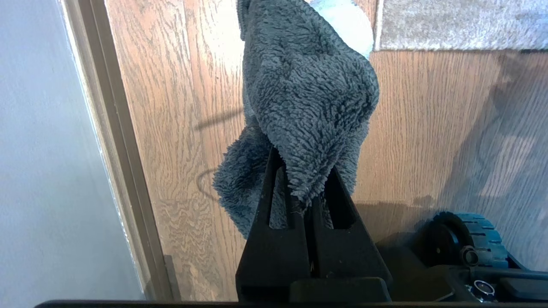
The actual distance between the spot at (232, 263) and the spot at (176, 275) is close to 138 mm.
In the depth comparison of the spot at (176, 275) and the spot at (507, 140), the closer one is the spot at (507, 140).
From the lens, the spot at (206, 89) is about 460 mm away.
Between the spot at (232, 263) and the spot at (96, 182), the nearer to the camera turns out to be the spot at (96, 182).
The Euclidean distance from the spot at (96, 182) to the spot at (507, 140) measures 683 mm.
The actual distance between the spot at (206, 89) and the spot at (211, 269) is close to 403 mm.
